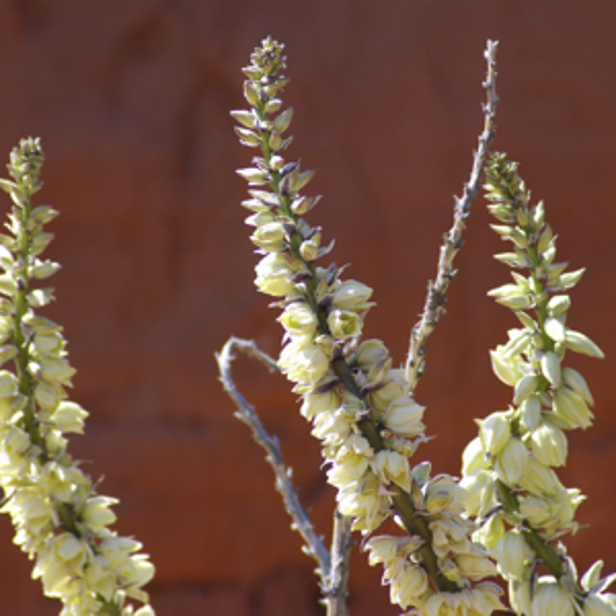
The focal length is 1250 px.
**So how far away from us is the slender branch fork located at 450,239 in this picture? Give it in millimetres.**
Around 1294 millimetres

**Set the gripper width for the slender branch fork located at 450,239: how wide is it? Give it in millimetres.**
Around 14 millimetres

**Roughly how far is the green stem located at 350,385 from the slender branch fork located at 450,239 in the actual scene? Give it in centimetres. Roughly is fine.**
Around 23 centimetres

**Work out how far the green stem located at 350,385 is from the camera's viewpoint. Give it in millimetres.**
Around 1146 millimetres

